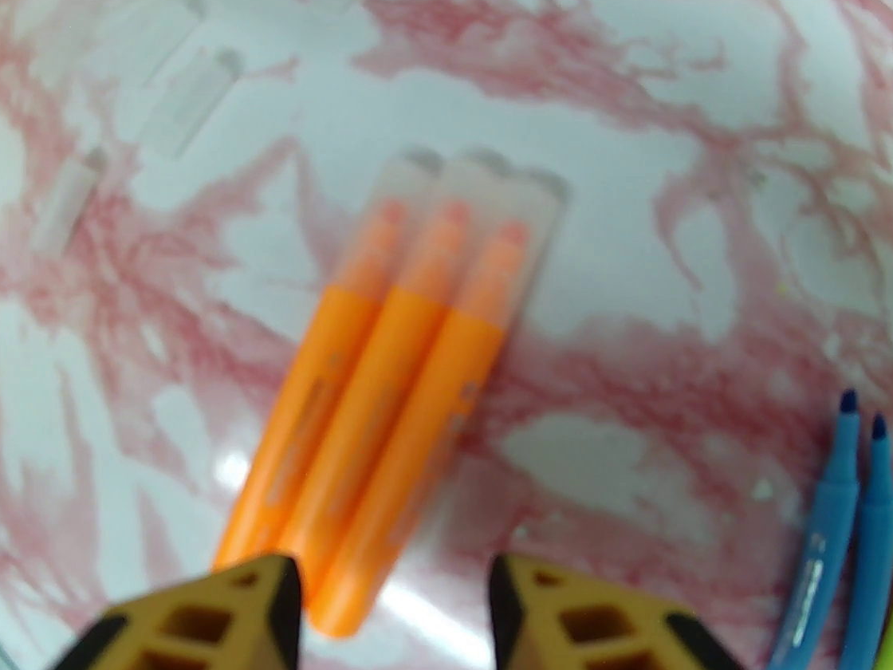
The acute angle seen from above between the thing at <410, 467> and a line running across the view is 66 degrees.
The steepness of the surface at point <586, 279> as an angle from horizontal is 0 degrees.
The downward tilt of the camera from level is 82 degrees.
